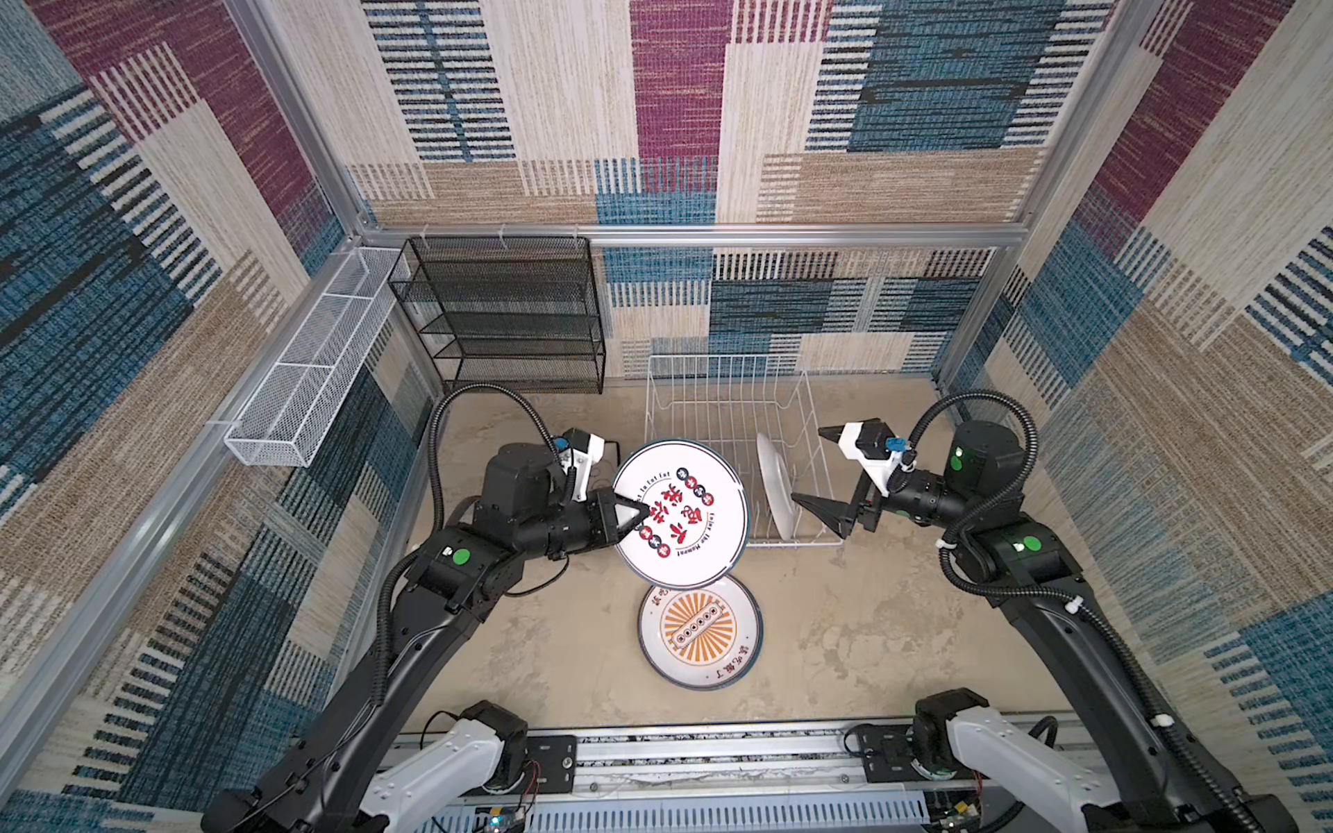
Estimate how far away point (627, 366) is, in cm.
123.3
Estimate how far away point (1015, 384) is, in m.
1.019
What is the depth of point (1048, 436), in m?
0.936
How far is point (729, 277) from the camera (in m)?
1.066
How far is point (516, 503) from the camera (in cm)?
51.6
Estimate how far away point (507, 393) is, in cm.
60.4
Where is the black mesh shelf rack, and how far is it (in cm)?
(496, 315), 111.7 cm
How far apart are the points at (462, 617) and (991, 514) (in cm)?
51.4
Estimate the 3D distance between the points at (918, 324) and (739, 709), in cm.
86.8
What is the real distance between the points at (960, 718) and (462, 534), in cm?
62.0
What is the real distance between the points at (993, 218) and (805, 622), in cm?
80.4
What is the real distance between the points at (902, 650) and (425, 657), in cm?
72.7
